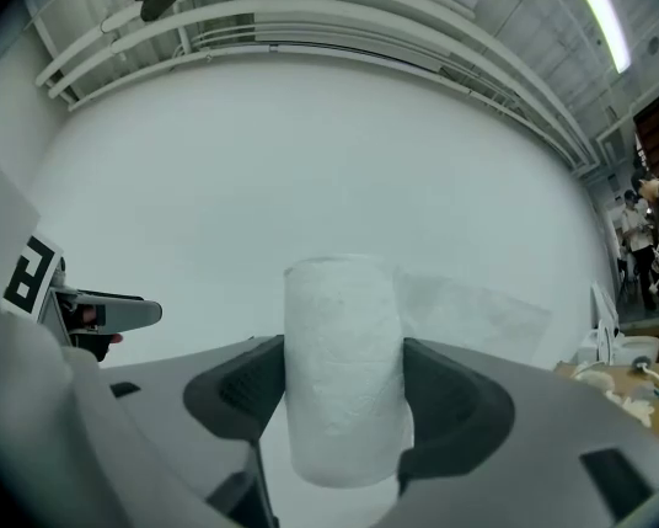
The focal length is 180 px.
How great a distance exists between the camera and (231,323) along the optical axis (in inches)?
17.48

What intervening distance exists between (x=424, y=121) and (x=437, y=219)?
0.592 meters

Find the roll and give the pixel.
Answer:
(343, 367)

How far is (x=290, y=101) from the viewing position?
24.91 inches

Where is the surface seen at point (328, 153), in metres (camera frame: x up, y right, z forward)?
(0.388, -0.009, 0.587)

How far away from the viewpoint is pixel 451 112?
2.545ft

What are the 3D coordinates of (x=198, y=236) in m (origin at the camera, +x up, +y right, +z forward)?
(0.070, -0.378, 0.480)

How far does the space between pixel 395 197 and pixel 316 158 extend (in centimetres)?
30.3

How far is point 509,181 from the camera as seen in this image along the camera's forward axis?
712 mm

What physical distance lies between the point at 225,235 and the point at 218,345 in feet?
0.949

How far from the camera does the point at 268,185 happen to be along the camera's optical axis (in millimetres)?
535

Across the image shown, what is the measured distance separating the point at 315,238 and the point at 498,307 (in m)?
0.718

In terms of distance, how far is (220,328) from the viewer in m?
0.438

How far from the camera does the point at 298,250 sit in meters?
0.502

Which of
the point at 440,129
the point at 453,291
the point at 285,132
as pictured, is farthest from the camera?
the point at 440,129

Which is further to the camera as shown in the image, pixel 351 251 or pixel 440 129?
pixel 440 129

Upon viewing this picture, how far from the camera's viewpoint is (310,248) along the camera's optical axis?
507 millimetres

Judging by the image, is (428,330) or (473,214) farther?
(473,214)
